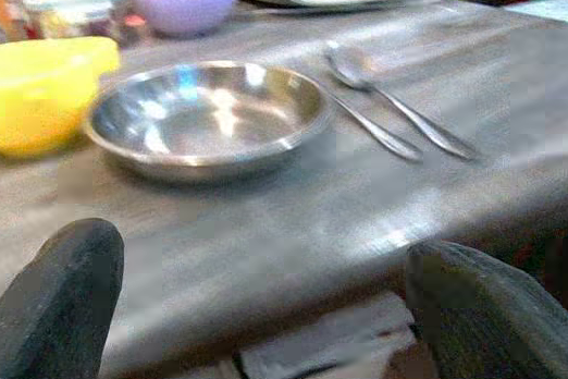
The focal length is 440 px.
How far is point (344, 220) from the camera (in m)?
0.233
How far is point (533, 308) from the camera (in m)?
0.067
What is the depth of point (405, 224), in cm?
22.8
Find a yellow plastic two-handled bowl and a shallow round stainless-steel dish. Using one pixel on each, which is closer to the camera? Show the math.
Yellow plastic two-handled bowl: at (15, 98), depth ≈ 27.9 cm
Shallow round stainless-steel dish: at (211, 120), depth ≈ 31.6 cm
Compare the depths: 27.9 < 31.6
Closer: yellow plastic two-handled bowl
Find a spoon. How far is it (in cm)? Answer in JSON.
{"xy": [348, 73], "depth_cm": 37.9}
